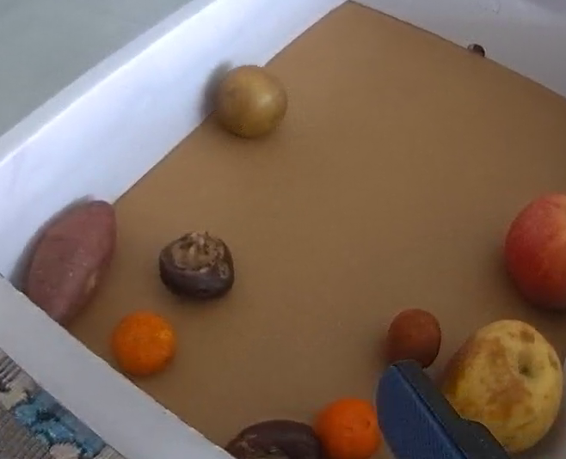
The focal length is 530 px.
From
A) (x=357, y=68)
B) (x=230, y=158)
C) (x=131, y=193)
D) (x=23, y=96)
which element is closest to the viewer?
(x=131, y=193)

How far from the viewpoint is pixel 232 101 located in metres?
0.342

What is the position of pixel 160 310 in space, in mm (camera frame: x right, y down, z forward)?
(-64, 43, 274)

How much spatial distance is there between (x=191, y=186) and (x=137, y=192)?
0.034m

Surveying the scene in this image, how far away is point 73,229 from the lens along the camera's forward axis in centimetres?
25.8

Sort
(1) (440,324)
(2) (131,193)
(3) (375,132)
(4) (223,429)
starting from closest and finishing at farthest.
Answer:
(4) (223,429), (1) (440,324), (2) (131,193), (3) (375,132)

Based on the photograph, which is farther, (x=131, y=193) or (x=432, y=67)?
(x=432, y=67)

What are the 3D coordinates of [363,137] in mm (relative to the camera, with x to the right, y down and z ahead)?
(59, -65, 375)

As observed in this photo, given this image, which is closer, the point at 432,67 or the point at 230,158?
the point at 230,158

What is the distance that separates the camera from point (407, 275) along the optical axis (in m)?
0.308

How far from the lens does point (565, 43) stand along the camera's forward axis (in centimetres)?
41.3

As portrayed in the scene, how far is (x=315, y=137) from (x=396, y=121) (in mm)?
70

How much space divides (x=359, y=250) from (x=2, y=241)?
0.199 metres

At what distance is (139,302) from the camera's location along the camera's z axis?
276 mm

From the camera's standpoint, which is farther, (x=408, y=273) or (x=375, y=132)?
(x=375, y=132)

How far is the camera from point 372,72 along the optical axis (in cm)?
42.6

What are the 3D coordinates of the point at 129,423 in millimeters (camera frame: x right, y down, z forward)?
(-43, 58, 146)

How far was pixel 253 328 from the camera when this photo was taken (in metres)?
0.275

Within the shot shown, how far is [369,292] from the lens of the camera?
0.297 m

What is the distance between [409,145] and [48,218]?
0.251m

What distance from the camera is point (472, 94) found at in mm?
427

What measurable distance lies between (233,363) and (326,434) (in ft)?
0.206

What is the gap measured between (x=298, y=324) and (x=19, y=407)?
150mm
